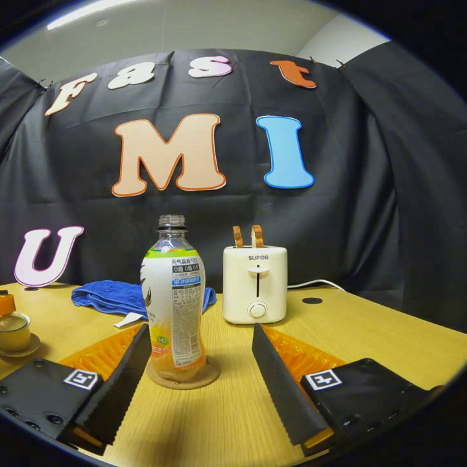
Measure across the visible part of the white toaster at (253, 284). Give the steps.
Physical span ≈ 12.3 cm
Edge pixels: (223, 284), (287, 284)
Apparent span = 287 - 223 = 64 px
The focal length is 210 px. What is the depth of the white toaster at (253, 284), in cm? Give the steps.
Depth = focal length × physical span / apparent span = 210 × 12.3 / 64 = 40.4 cm
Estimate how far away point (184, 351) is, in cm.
18.0
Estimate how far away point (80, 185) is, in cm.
76.9
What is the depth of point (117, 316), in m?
0.451
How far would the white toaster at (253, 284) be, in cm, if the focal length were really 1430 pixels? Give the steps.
Depth = focal length × physical span / apparent span = 1430 × 12.3 / 64 = 274.8 cm
